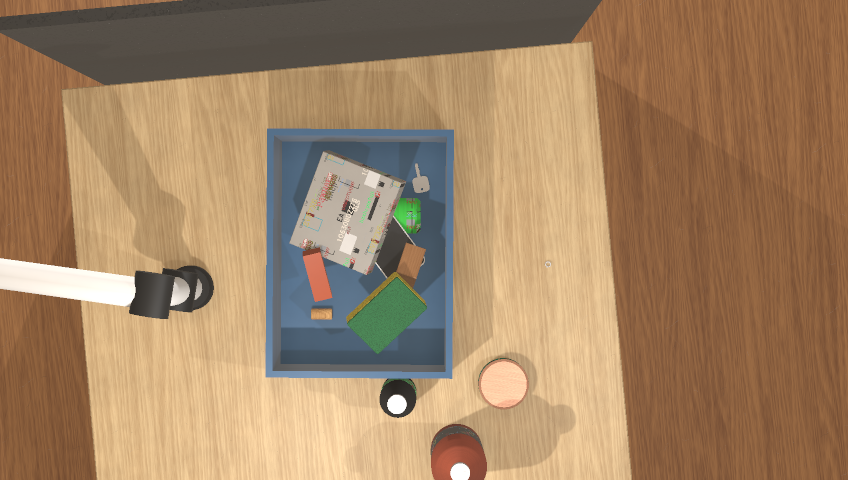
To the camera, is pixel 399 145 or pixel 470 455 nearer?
pixel 470 455

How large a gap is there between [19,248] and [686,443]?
147.6 cm

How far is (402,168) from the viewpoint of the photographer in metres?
3.013

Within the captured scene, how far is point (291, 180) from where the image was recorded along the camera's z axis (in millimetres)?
3012

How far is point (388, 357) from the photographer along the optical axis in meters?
3.012

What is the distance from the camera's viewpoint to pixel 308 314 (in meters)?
3.012

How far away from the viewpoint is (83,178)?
9.893ft

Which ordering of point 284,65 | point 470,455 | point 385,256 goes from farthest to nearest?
point 284,65 > point 385,256 > point 470,455

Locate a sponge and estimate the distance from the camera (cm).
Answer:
(386, 312), 285.5 cm

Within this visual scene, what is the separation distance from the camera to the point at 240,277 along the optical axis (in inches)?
118.70

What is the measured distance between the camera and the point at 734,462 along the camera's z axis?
376.3 centimetres

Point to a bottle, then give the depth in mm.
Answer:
(457, 454), 2744 mm

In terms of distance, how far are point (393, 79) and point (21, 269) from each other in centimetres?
75.3

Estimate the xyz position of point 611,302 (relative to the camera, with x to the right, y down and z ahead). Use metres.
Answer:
(0.319, 0.106, 3.015)

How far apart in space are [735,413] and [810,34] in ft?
2.693

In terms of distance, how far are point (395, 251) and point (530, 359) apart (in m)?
0.301

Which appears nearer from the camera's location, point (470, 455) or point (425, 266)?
point (470, 455)

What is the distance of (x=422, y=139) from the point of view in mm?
2936

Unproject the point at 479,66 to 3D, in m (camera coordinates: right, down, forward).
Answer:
(0.094, -0.295, 3.016)
